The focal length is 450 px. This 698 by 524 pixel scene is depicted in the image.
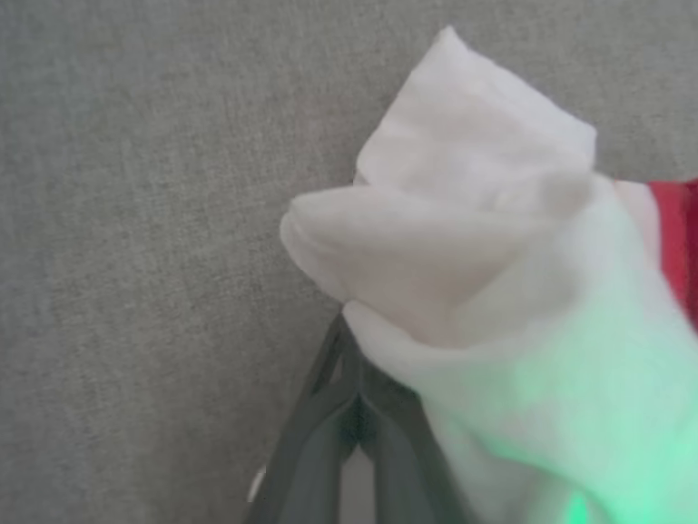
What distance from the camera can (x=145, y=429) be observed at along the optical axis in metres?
0.108

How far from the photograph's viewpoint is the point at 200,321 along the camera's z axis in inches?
4.39

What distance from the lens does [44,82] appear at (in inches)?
4.25

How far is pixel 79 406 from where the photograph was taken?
10.6cm

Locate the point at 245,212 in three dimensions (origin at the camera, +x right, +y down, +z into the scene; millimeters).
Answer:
(-27, -13, 115)

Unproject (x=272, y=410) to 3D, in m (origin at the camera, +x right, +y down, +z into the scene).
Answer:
(-0.019, 0.037, 0.114)

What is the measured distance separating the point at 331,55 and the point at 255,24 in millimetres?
22

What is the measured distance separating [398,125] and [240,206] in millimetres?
46

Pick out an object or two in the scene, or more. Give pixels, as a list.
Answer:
- garment (498, 221)

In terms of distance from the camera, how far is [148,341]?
10.9 cm

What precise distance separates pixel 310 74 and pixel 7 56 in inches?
2.98

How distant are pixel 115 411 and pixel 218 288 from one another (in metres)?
0.037

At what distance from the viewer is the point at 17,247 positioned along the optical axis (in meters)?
0.105

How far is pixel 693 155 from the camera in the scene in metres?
0.161

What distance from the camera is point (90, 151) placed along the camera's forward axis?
0.357 feet

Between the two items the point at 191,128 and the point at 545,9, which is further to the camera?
the point at 545,9

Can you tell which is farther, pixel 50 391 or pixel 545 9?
pixel 545 9
